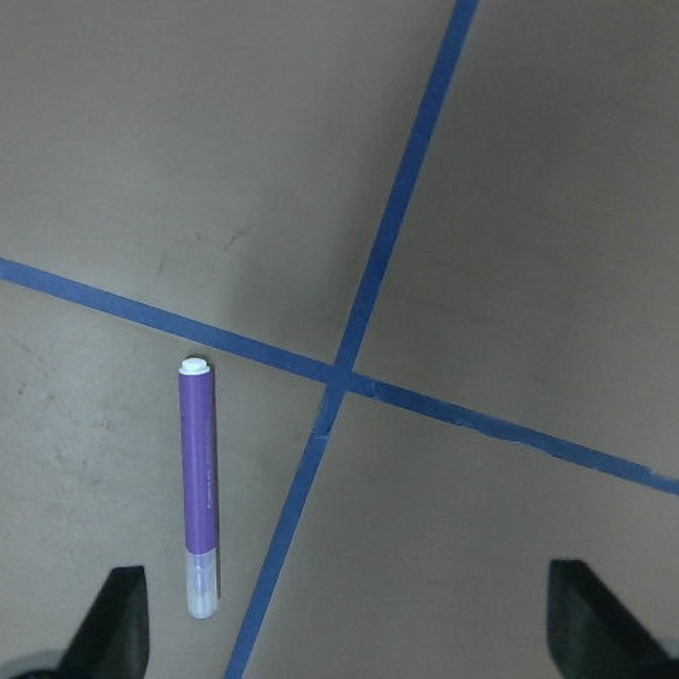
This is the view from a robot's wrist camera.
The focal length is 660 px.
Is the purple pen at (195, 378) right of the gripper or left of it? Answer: left
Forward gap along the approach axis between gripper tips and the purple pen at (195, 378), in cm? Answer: 15.6
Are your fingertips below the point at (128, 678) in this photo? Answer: no
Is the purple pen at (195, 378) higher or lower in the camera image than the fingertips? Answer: higher
